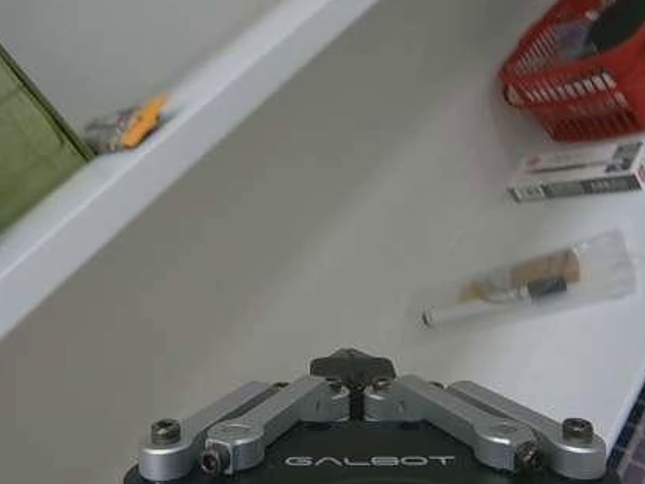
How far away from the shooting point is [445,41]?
0.716 m

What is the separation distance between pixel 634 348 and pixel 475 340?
14.4 centimetres

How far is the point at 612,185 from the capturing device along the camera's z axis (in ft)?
2.041

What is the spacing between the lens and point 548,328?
0.535 metres

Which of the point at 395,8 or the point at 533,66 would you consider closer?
the point at 395,8

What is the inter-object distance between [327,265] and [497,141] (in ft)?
0.996

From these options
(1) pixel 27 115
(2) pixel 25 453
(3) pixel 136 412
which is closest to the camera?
(1) pixel 27 115

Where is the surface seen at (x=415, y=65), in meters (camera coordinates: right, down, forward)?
(0.104, -0.200, 0.686)

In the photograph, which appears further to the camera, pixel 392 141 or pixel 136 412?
pixel 392 141

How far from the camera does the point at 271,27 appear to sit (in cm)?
37.0

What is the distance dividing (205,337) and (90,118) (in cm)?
20.6

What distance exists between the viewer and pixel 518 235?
2.178ft

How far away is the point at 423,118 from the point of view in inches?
27.31

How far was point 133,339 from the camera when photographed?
49.6 cm

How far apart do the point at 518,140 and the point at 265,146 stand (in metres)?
0.389

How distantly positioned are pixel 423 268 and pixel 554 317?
0.182m

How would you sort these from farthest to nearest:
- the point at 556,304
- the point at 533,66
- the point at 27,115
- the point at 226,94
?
the point at 533,66, the point at 556,304, the point at 27,115, the point at 226,94

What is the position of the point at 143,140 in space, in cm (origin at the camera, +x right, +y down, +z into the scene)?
(-8.6, -4.9, 29.0)

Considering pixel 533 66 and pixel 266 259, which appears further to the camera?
pixel 533 66

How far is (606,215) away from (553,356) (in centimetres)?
18.3

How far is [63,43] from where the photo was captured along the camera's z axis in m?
0.460

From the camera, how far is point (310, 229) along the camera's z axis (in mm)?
600

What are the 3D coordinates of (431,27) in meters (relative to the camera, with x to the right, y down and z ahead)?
(0.125, -0.248, 0.702)
